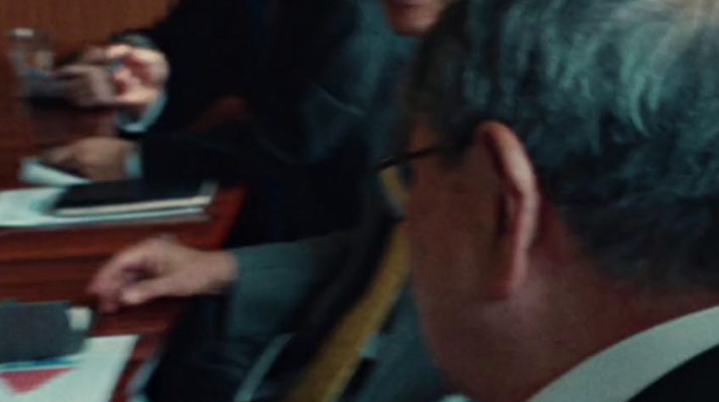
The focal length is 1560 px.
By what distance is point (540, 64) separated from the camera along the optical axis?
83 centimetres

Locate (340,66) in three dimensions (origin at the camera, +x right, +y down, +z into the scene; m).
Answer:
(-0.03, -0.19, 2.17)

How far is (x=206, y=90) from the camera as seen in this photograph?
2.77m

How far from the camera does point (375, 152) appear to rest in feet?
6.95

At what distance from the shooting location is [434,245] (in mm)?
924

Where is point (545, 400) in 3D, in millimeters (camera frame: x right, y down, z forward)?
(105, 113, 892)

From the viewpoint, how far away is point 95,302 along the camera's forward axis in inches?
64.4

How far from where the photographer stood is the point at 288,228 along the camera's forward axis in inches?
88.2

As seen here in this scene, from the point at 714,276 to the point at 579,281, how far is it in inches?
3.0

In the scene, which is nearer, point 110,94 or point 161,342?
point 161,342

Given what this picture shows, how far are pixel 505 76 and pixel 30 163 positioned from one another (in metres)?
1.50

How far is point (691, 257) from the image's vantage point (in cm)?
87

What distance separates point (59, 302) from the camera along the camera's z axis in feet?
4.65

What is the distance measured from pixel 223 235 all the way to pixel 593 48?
113cm

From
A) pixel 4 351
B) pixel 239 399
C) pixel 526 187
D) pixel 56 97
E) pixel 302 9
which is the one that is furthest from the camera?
pixel 56 97

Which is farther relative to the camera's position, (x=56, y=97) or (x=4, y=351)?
(x=56, y=97)

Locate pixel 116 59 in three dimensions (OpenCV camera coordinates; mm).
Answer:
(-419, -244, 2675)

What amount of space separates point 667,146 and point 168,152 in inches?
54.7

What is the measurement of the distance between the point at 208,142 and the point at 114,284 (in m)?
0.52

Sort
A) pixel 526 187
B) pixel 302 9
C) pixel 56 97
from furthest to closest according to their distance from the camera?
pixel 56 97 → pixel 302 9 → pixel 526 187

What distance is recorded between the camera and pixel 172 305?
166 centimetres

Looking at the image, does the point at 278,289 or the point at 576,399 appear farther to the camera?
the point at 278,289

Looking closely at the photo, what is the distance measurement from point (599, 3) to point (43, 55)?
6.52 feet
